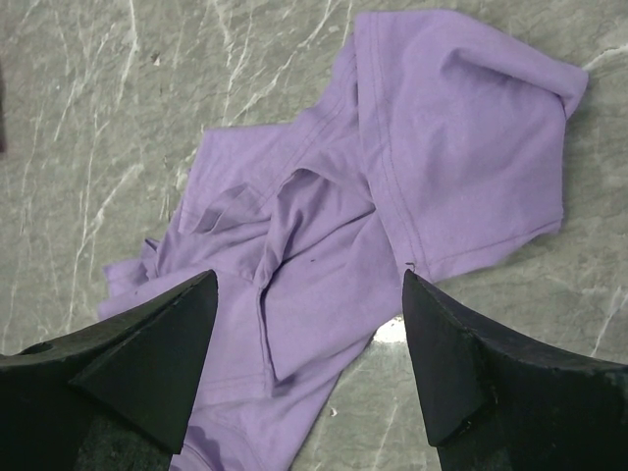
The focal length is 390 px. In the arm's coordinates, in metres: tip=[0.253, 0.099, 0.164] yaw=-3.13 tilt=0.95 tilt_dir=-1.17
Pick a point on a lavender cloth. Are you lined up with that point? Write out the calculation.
Lavender cloth: pixel (424, 161)
Spot straight below the gripper: (404, 257)
Gap right in the image ~ 0.016 m
Gap up in the image ~ 0.062 m
Image right, in the arm's axes = (cos(yaw), sin(yaw)) = (cos(-3.13), sin(-3.13)) = (-1.000, -0.012)
Image up, in the arm's axes = (-sin(yaw), cos(yaw)) = (0.012, -1.000)
Move = gap right * image right + gap up * image up = 0.016 * (-1.000, -0.012) + 0.062 * (0.012, -1.000) = (-0.015, -0.062) m
Goal = tip + move = (0.253, 0.099) + (-0.015, -0.062) = (0.238, 0.037) m
Length of the move = sqrt((-0.015)**2 + (-0.062)**2) = 0.064 m
Lined up (within 0.02 m)? 0.064 >= 0.02, so no
